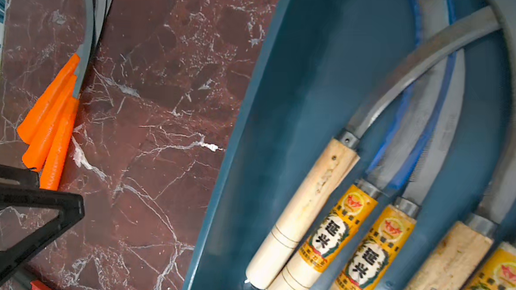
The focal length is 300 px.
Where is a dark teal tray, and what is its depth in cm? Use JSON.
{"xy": [340, 32], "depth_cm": 22.8}
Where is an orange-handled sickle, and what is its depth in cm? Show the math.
Pixel: (28, 128)
Edge pixels: (21, 139), (73, 54)
Apparent size = sqrt((73 - 21)^2 + (139 - 54)^2) = 100 px
True size ≈ 13.6 cm
Distance = focal length * true size / apparent size = 300 * 13.6 / 100 = 40.8 cm
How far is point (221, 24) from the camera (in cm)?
28.6
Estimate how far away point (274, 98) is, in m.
0.21
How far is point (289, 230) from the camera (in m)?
0.23
